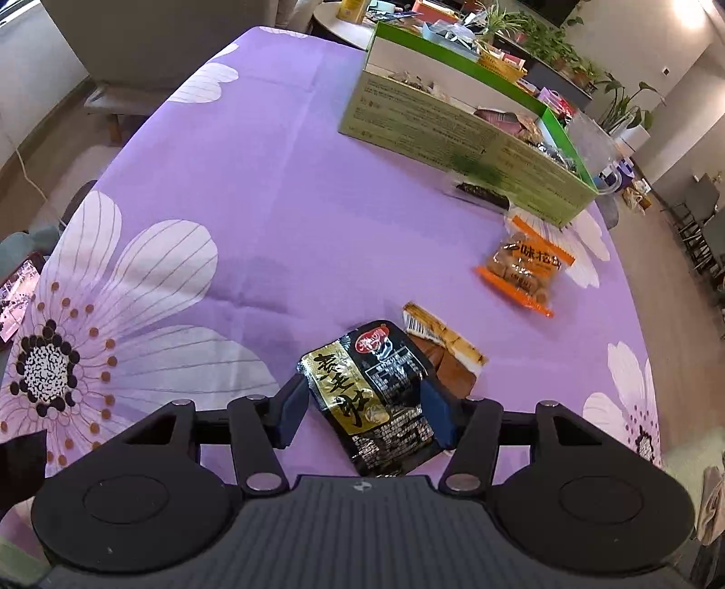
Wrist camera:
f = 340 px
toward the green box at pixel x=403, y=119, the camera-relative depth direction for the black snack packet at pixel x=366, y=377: farther
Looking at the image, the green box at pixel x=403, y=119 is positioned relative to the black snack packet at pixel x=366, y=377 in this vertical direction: up.
